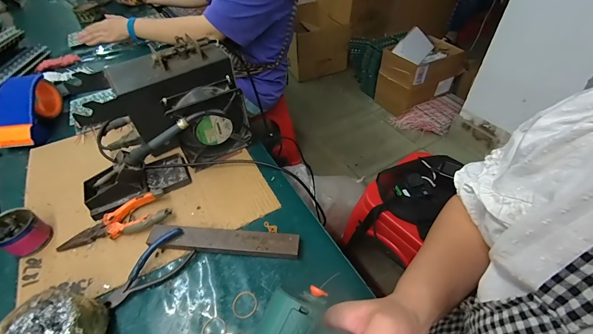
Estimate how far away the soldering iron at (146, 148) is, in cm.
43.3
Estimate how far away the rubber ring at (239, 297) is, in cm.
35.3
